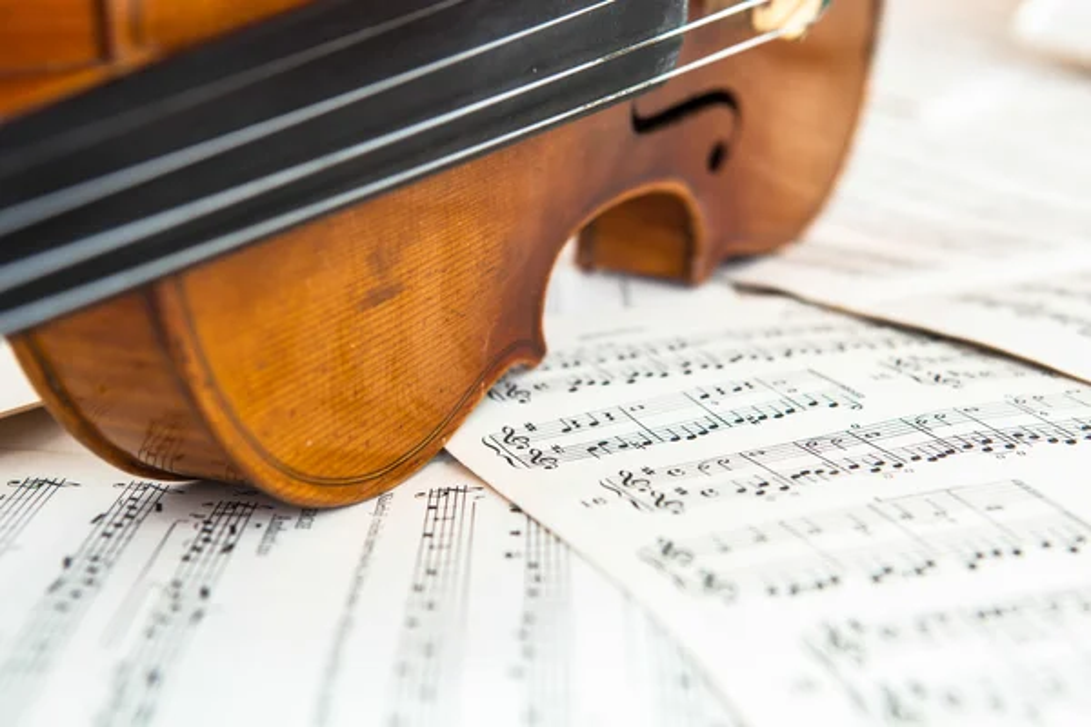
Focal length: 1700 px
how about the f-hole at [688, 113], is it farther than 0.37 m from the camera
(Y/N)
Y

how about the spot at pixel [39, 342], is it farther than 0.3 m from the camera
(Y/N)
Y

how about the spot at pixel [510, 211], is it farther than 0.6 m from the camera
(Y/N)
N

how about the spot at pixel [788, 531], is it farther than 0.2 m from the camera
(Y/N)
Y

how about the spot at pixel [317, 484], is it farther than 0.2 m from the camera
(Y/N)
Y

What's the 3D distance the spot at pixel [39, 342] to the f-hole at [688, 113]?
about 0.203 m

